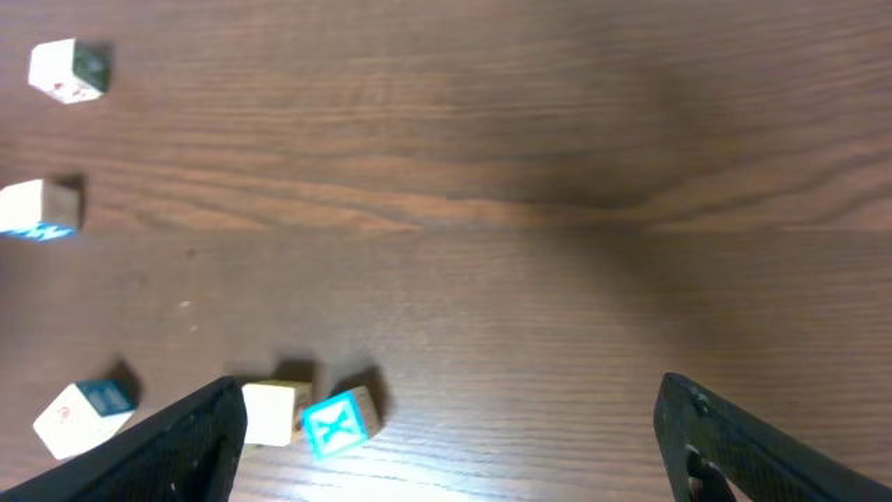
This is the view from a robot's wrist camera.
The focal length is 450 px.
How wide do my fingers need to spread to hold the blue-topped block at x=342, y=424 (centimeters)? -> 4
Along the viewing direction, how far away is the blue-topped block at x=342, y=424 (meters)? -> 0.24
